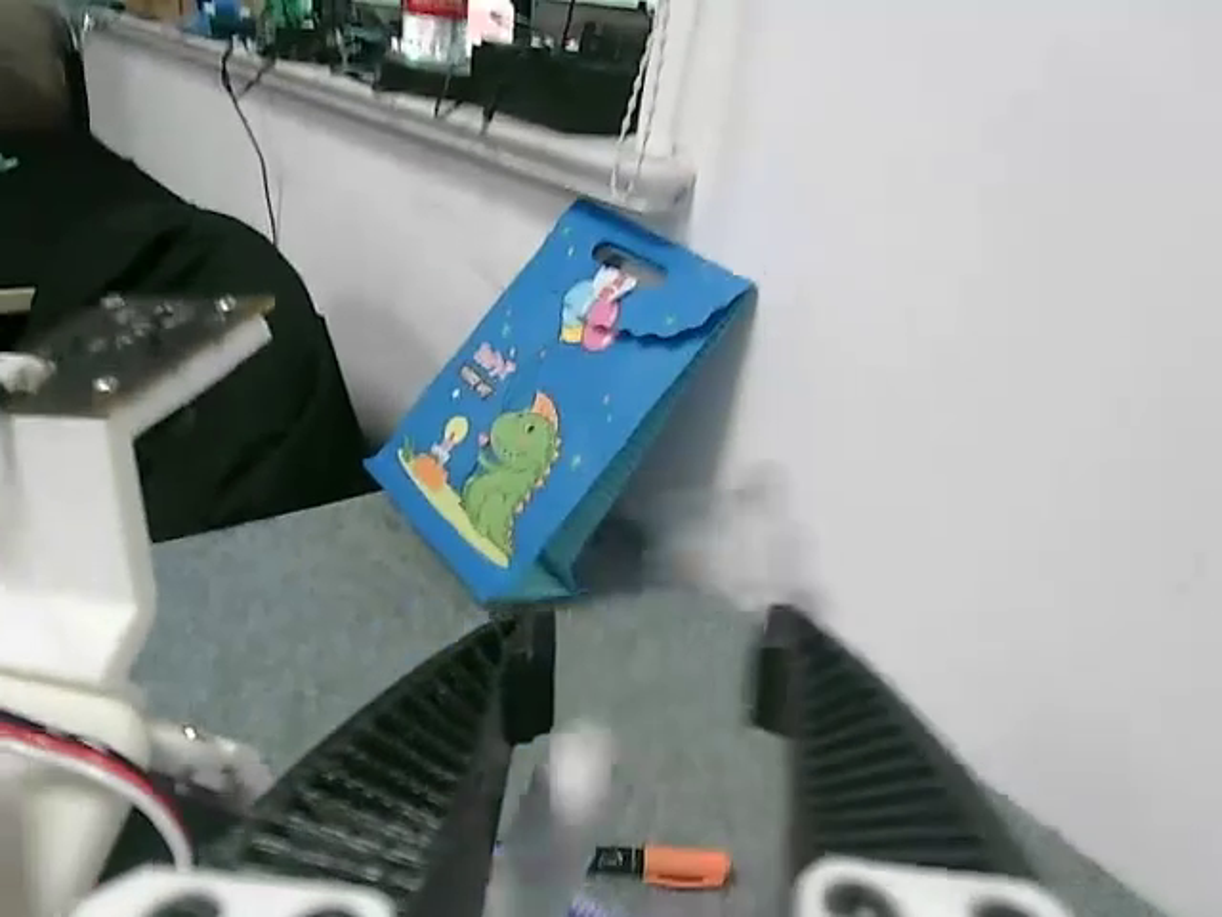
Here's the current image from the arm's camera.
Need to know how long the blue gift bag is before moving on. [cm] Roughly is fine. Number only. 28
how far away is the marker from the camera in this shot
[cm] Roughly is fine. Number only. 40
